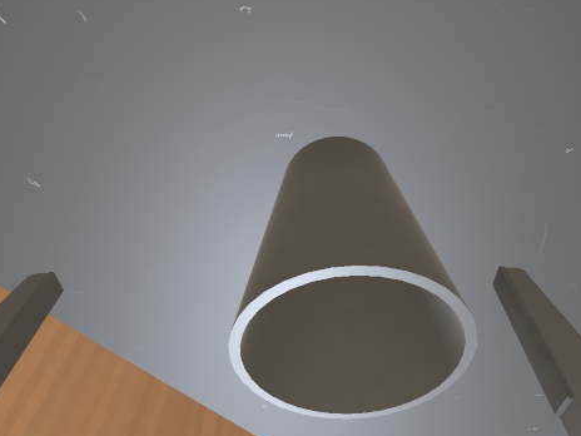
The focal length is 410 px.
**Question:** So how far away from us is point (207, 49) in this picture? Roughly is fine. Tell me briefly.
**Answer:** About 15 cm from the camera.

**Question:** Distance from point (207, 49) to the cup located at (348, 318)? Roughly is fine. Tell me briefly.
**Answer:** Somewhere around 11 cm.

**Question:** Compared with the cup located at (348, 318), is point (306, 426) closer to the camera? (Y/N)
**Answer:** N

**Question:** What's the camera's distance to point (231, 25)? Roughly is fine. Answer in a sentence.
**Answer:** I'd estimate 14 cm.

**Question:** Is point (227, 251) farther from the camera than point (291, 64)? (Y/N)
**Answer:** Y

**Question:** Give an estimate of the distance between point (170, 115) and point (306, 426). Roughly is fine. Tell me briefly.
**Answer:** About 25 cm, straight-line.

